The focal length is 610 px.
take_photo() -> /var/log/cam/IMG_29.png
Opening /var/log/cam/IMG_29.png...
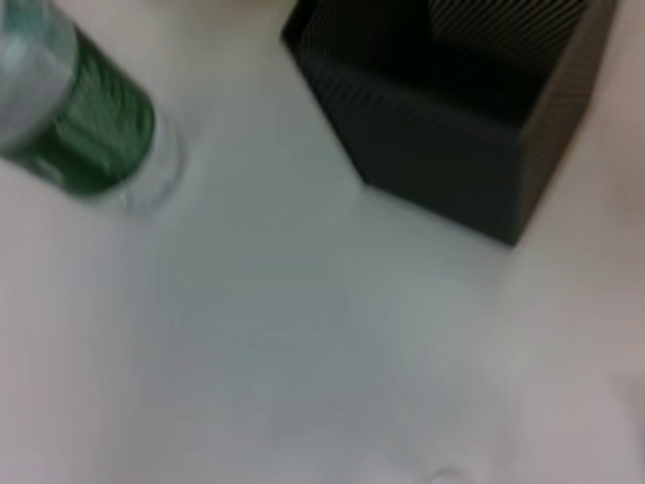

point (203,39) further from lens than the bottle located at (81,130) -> Yes.
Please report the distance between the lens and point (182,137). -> 30.0 cm.
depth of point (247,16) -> 30.7 cm.
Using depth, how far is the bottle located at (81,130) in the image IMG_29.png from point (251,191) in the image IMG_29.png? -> 7.7 cm.
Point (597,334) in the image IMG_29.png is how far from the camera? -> 22.9 cm.
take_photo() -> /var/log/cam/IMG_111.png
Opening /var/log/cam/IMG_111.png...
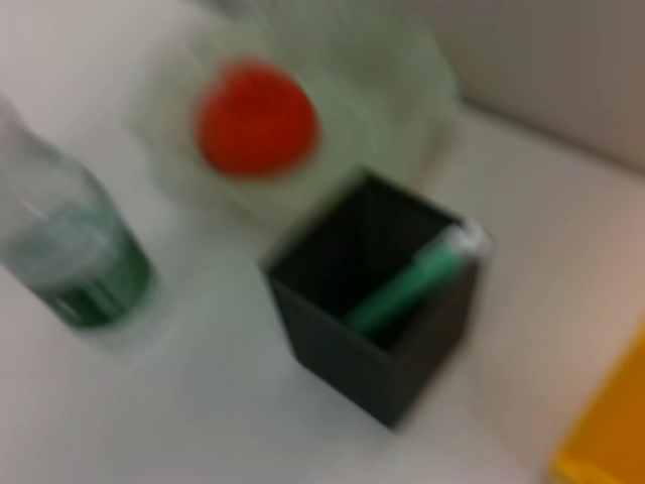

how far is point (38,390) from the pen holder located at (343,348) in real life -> 19.3 cm.
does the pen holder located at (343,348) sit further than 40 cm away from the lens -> No.
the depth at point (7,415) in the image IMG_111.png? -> 34.3 cm.
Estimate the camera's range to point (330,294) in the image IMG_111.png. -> 33.2 cm.
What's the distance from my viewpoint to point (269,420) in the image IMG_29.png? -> 25.3 cm.
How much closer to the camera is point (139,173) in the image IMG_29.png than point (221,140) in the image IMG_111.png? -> 12.5 cm.
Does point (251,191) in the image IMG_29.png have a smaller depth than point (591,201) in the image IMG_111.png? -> Yes.
